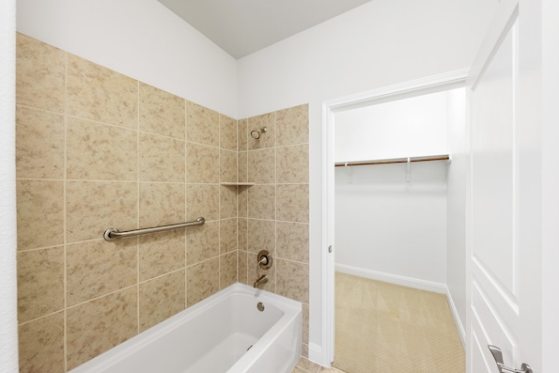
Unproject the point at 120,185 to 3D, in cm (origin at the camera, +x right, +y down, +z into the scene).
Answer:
(-90, 0, 121)

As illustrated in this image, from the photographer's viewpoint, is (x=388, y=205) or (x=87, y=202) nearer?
(x=87, y=202)

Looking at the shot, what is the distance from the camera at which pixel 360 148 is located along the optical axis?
291cm

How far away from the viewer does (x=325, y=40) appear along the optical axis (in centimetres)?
155

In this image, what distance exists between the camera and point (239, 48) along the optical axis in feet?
6.06

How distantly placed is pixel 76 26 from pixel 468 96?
6.48 ft

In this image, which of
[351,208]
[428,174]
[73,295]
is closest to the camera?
[73,295]

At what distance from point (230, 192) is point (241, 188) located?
111 millimetres

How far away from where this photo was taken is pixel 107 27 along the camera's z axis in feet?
3.87

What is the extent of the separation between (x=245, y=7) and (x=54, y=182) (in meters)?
1.50

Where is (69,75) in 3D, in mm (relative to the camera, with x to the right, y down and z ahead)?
(-1007, -533, 1041)

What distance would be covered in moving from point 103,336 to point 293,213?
131 cm

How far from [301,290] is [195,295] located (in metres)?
0.79

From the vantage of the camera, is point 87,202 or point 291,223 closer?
point 87,202

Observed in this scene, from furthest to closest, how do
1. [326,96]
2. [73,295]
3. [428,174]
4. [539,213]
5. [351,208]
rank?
[351,208] > [428,174] > [326,96] > [73,295] > [539,213]

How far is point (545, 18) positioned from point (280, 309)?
6.05 ft

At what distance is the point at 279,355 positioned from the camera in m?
1.34

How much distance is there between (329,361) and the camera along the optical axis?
4.91 ft

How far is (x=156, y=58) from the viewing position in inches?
55.1

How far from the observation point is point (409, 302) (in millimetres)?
2282

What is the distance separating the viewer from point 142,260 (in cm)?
130

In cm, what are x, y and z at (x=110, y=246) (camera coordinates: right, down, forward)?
(-92, 33, 116)

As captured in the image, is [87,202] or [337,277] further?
[337,277]
